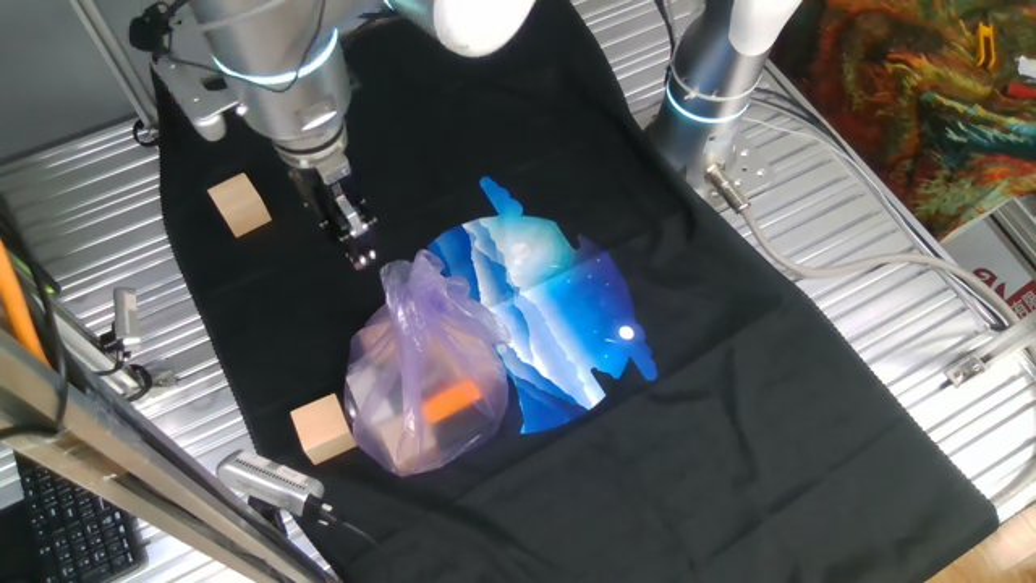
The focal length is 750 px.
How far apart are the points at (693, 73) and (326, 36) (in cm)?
60.1
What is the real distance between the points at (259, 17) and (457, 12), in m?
0.14
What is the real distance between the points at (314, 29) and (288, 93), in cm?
5.7
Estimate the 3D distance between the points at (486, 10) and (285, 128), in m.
0.21
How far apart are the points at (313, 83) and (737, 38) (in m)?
0.58
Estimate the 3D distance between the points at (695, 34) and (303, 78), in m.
0.59
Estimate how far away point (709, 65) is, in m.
1.00
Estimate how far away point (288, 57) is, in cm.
56.3
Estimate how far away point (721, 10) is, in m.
0.92
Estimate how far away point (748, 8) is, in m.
0.89
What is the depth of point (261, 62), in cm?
56.0
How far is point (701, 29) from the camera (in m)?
0.98
